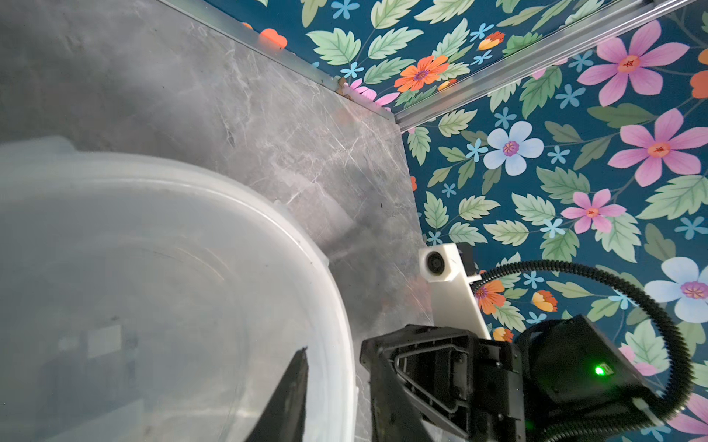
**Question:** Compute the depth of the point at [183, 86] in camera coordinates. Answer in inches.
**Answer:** 6.3 in.

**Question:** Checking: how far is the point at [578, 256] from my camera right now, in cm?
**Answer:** About 41.1 cm.

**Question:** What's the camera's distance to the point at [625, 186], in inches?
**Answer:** About 14.6 in from the camera.

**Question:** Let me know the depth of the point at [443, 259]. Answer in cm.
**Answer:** Close to 19.6 cm.

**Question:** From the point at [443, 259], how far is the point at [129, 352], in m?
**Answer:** That's roughly 0.200 m.

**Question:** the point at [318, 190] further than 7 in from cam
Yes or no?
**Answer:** yes

